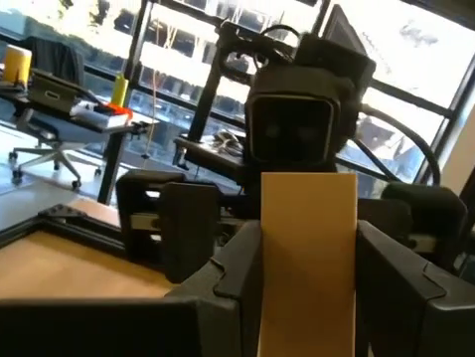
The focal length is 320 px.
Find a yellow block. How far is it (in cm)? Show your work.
Location: (16, 55)
Edge pixels: (14, 82), (19, 47)
Apparent size = √((19 − 14)² + (82 − 47)²) = 35 px
True size ≈ 20.8 cm
Depth = focal length × true size / apparent size = 320 × 20.8 / 35 = 190.2 cm
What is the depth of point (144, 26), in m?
3.135
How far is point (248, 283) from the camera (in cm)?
7.3
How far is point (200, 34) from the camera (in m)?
3.178
